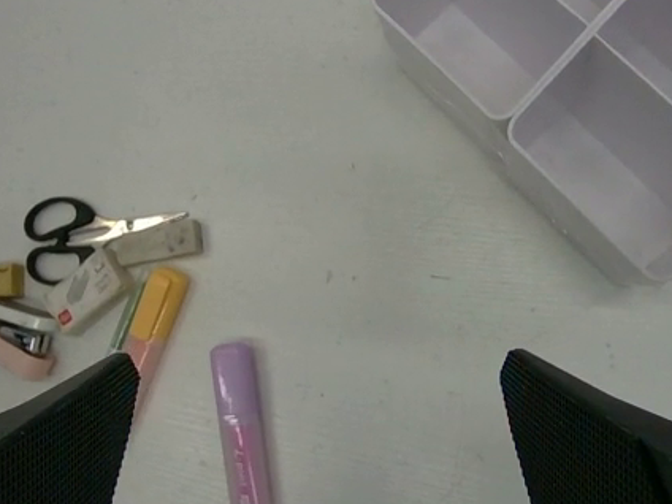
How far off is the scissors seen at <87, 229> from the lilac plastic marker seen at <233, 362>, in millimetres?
about 139 millimetres
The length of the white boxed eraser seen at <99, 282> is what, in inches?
about 2.1 inches
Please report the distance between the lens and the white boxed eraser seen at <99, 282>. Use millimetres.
about 384 millimetres
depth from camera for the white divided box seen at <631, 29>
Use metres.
about 0.275 metres
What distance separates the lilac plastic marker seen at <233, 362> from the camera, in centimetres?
about 35.6 centimetres
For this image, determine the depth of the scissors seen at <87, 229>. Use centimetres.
about 40.5 centimetres
